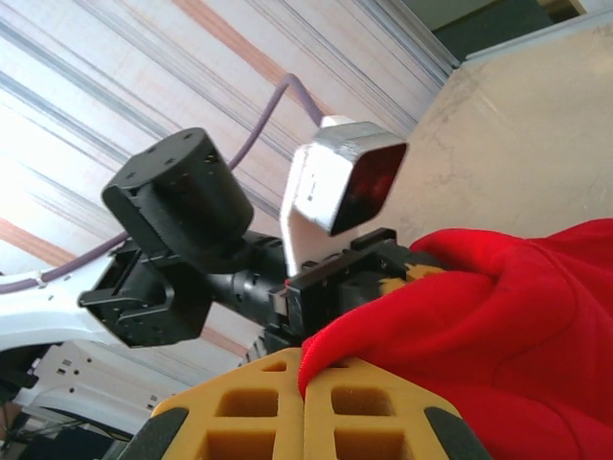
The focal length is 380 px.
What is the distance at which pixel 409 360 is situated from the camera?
98mm

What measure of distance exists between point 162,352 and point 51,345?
1.384ft

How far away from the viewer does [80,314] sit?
0.886ft

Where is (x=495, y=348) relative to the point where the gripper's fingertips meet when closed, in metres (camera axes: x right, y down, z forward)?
(0.060, 0.004, 0.024)

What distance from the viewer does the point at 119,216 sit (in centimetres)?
21.6

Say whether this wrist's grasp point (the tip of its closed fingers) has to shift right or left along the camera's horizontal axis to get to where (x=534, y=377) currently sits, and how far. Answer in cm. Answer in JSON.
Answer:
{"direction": "right", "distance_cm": 7.8}

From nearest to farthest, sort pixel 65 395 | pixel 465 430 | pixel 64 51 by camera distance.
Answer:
pixel 465 430 < pixel 65 395 < pixel 64 51

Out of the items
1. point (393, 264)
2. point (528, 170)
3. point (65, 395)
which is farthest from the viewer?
point (528, 170)

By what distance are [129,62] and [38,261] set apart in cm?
40.4

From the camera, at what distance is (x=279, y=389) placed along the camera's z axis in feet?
0.233

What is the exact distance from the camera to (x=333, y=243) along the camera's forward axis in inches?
7.75

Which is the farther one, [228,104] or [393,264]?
[228,104]

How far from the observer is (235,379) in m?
0.074

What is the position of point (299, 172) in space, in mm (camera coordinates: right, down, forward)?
(-2, -25, 168)

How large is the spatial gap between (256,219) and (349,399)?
72.6cm

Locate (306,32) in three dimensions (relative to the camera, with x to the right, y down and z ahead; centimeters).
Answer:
(0.5, -38.5, 73.9)

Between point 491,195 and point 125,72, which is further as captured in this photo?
point 125,72

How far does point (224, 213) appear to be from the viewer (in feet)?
0.692

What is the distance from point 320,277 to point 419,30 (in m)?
0.775

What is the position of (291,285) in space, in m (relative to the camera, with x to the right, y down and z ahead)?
(-0.005, 0.024, 0.159)

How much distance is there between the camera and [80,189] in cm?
69.3

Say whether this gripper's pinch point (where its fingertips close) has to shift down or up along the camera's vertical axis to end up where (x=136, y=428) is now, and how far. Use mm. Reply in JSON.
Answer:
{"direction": "down", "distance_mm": 201}

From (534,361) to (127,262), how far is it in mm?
266

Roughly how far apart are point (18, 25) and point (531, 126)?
31.69 inches

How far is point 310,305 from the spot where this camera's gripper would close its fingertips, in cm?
6.7

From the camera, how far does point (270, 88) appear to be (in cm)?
74.4
